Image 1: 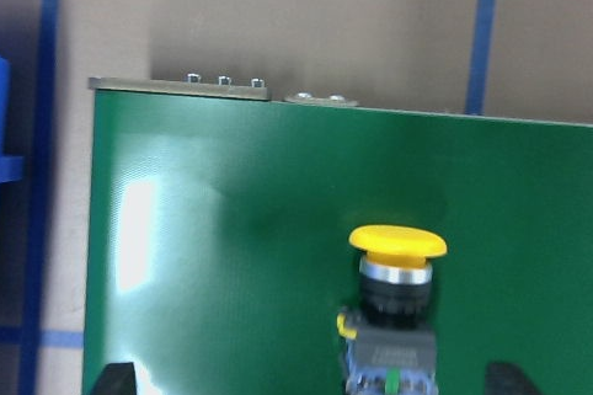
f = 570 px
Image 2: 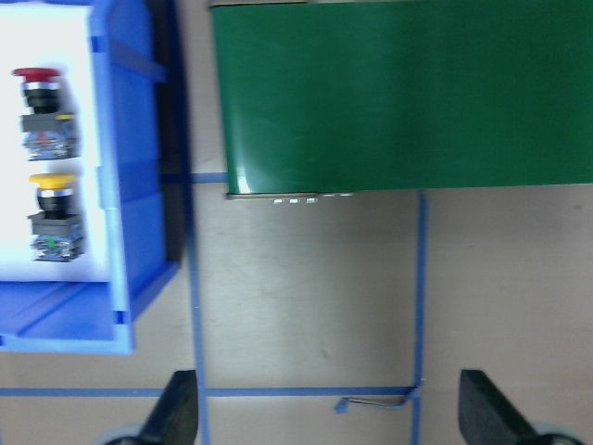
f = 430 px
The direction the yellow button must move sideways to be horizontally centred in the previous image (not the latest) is left.
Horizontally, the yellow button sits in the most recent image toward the left.
